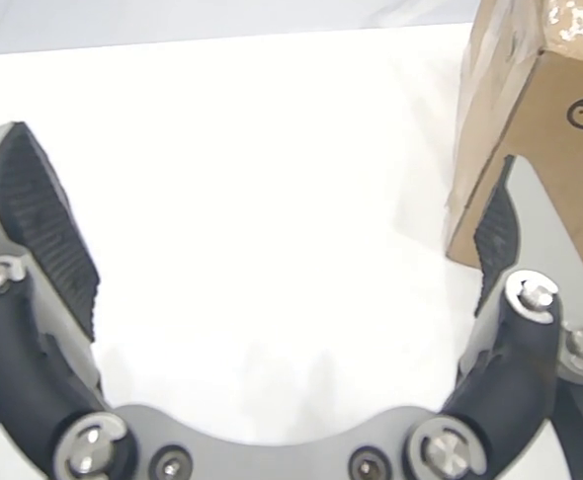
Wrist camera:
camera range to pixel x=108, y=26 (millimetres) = 1569
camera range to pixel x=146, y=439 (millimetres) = 69
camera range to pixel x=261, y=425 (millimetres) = 269
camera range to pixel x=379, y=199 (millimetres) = 350
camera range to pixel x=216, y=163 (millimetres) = 365
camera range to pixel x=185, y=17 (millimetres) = 1621
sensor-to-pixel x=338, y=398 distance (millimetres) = 277
